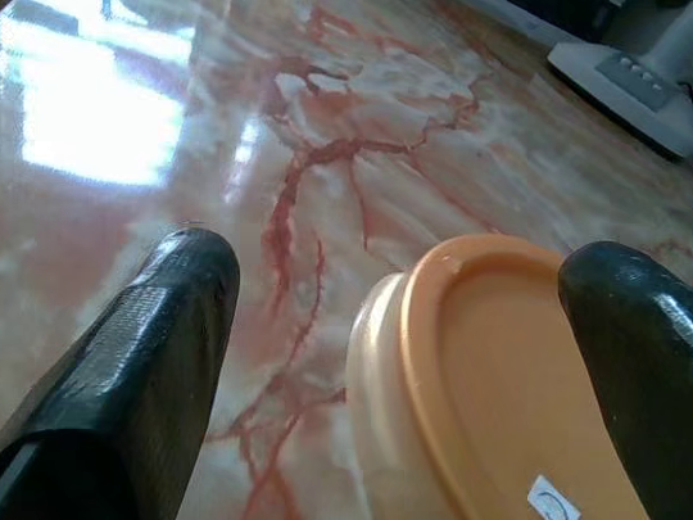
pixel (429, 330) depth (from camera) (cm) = 12.3
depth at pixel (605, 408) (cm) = 8.6
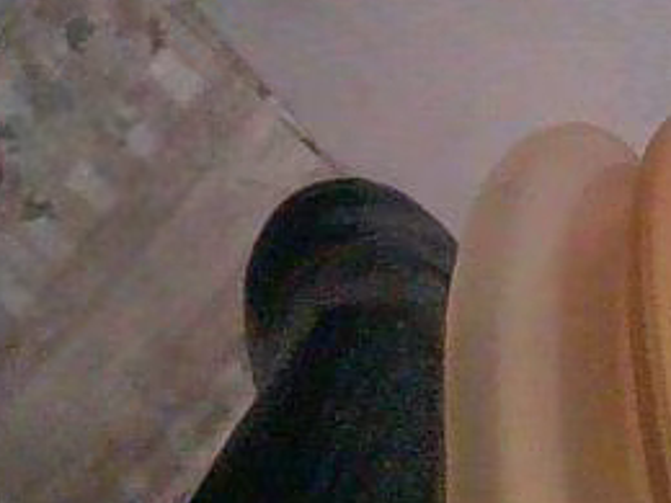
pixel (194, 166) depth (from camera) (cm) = 68.6
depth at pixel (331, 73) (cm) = 65.0
